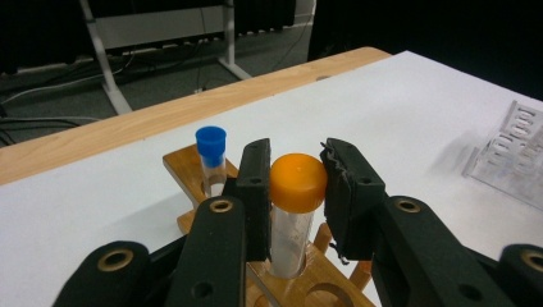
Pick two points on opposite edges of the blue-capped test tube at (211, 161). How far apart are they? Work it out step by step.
True span ≈ 1.3 cm
Endpoints: (201, 161), (224, 161)
Span in the image = 224 - 201 = 23 px
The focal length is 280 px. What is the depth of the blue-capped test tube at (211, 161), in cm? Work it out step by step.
Distance from the camera = focal length × true span / span in the image = 280 × 1.3 / 23 = 15.8 cm
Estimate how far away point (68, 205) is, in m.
0.255
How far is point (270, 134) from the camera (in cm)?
35.9
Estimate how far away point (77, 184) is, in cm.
27.4
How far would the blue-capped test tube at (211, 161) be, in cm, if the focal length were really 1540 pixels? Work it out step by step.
Distance from the camera = focal length × true span / span in the image = 1540 × 1.3 / 23 = 87.0 cm
